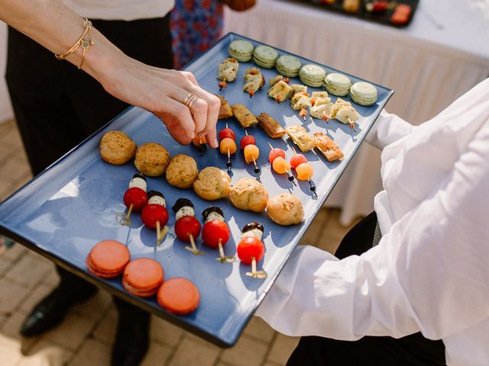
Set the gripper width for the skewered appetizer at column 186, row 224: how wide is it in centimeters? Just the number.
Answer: 2.7
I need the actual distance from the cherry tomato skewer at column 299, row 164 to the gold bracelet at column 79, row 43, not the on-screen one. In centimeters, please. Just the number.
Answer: 30.6
